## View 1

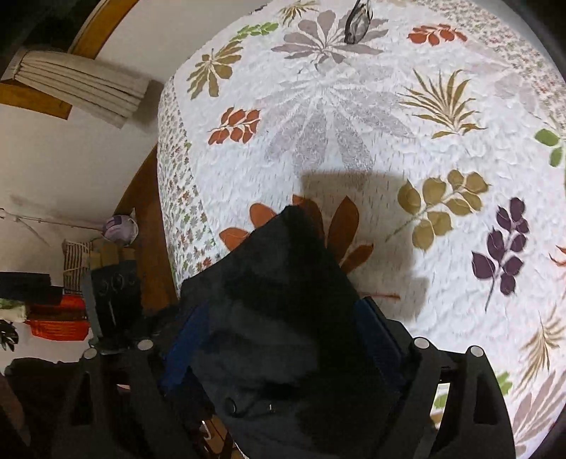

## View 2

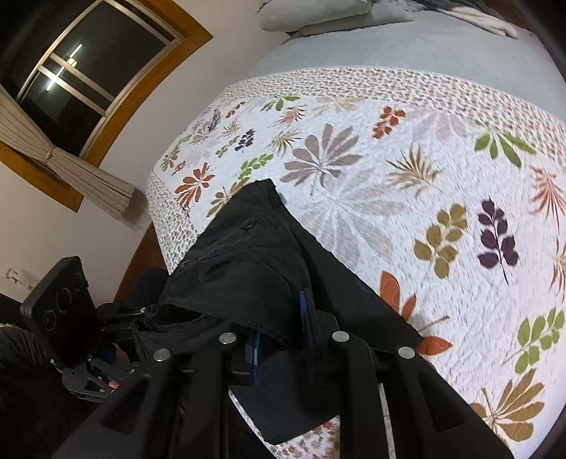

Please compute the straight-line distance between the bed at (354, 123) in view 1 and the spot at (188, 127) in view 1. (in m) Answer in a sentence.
The Euclidean distance from the bed at (354, 123) in view 1 to the spot at (188, 127) in view 1 measures 0.265 meters.
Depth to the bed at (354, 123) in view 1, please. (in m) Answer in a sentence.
The bed at (354, 123) in view 1 has a depth from the camera of 0.179 meters.
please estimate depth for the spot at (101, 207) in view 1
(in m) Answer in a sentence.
The spot at (101, 207) in view 1 is at a depth of 1.298 meters.
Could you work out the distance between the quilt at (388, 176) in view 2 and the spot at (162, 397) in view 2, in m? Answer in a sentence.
Measured in 3D, the distance from the quilt at (388, 176) in view 2 to the spot at (162, 397) in view 2 is 0.345 meters.
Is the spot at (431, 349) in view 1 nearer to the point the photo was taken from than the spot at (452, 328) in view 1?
Yes
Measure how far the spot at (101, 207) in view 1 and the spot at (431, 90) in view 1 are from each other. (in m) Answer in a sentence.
As the crow flies, the spot at (101, 207) in view 1 to the spot at (431, 90) in view 1 is 1.999 meters.
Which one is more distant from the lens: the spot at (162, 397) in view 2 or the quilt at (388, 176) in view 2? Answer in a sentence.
Of the spot at (162, 397) in view 2 and the quilt at (388, 176) in view 2, the more remote from the camera is the quilt at (388, 176) in view 2.
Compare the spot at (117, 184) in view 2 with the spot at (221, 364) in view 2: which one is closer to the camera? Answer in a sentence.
Looking at the spot at (117, 184) in view 2 and the spot at (221, 364) in view 2, the camera sits closer to the spot at (221, 364) in view 2.
